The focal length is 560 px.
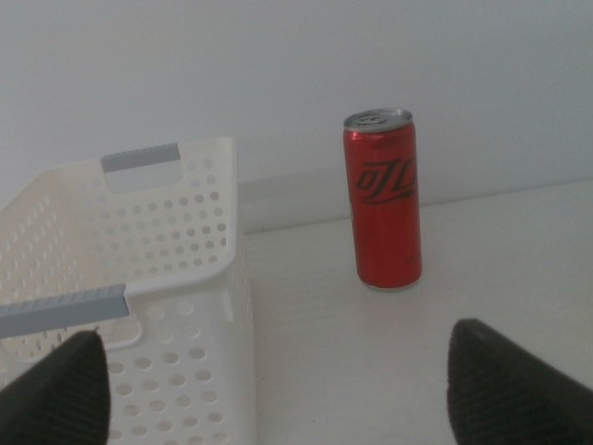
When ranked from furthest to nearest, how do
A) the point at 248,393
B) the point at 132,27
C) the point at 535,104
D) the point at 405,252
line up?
the point at 535,104 > the point at 132,27 > the point at 405,252 > the point at 248,393

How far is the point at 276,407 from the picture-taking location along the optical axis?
396 millimetres

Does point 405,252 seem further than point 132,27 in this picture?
No

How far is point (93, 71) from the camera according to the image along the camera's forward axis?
0.566m

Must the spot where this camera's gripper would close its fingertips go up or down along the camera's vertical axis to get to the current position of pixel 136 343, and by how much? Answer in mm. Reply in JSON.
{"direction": "down", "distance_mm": 30}

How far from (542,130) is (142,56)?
437mm

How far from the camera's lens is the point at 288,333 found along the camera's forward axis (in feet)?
1.563

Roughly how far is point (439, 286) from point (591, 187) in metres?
0.256

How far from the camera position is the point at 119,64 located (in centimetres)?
56.6

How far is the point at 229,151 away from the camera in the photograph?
48.2 centimetres

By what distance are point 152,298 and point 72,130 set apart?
39.0 cm

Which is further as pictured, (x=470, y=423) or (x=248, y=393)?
(x=248, y=393)

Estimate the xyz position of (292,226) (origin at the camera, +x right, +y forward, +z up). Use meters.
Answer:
(-0.005, 0.665, -0.005)

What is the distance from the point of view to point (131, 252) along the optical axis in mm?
541

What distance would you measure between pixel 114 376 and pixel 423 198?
455 mm

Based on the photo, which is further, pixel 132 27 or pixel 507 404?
pixel 132 27

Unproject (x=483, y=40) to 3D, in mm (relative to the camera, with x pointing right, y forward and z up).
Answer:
(190, 587, 186)

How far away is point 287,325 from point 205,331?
20.1 centimetres

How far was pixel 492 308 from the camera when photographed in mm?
465

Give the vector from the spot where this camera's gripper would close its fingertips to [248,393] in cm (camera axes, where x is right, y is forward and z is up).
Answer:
(-2.7, 23.4, -7.7)

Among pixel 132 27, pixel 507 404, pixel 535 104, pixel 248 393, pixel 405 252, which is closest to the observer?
pixel 507 404

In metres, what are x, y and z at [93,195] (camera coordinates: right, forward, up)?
(-0.189, 0.511, 0.025)

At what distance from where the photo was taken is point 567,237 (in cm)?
55.0

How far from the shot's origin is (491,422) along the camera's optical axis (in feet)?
0.337

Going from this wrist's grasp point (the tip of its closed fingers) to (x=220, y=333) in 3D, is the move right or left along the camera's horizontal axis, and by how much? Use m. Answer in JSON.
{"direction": "left", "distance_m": 0.037}

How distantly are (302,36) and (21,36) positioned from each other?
28.1cm

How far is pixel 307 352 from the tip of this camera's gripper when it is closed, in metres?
0.337
